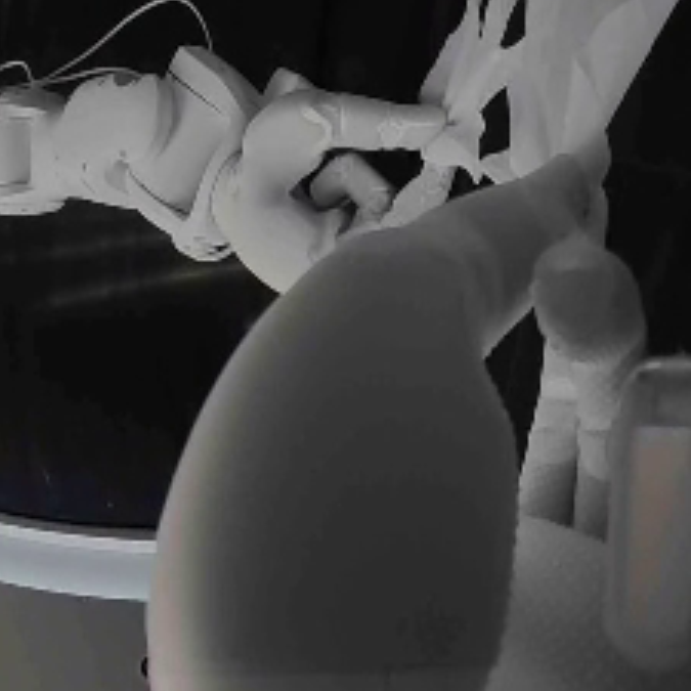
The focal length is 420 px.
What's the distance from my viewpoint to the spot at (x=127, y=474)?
137.2 cm.

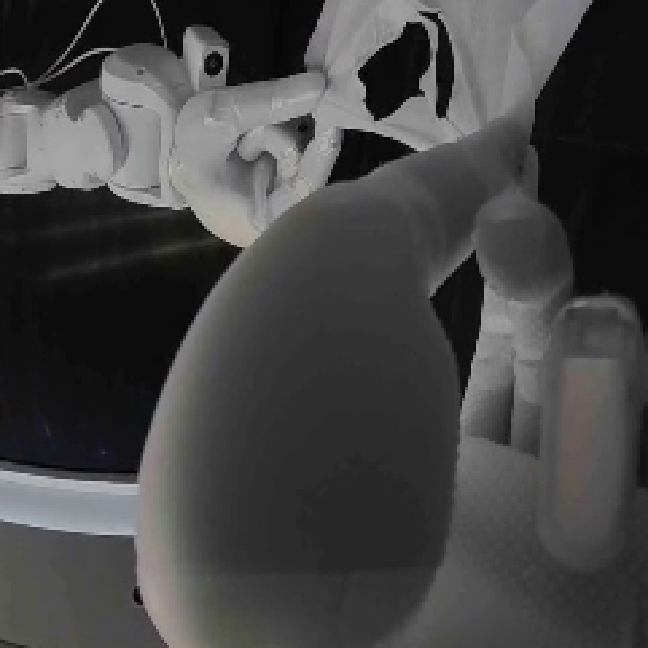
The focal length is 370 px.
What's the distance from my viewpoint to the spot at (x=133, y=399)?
132.7 cm.

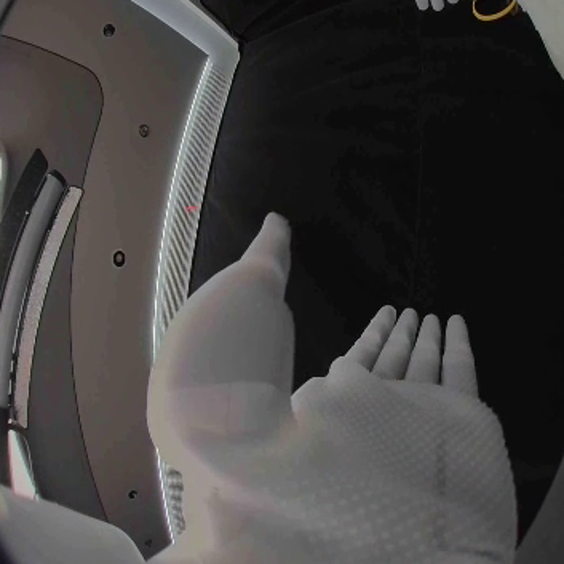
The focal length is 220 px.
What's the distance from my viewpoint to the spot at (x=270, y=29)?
94.8 cm.

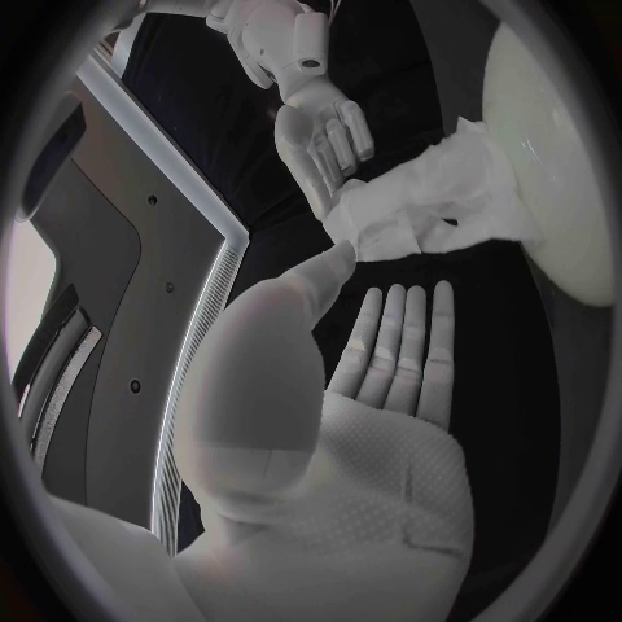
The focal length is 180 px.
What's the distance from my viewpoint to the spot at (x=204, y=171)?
107.1 cm.

